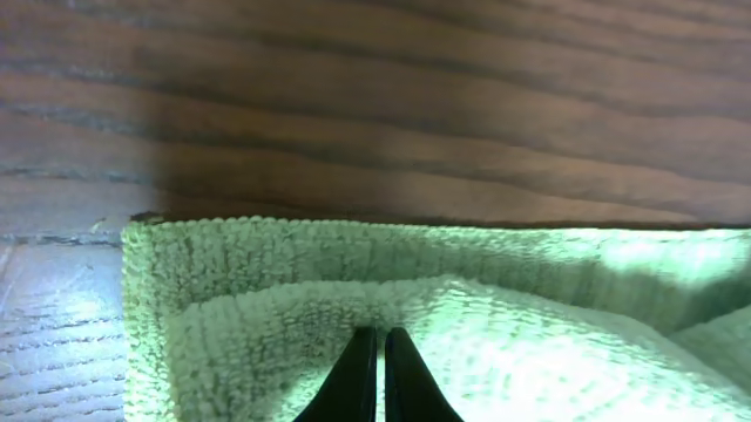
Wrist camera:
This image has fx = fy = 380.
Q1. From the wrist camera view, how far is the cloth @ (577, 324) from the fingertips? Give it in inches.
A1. approximately 2.4 inches

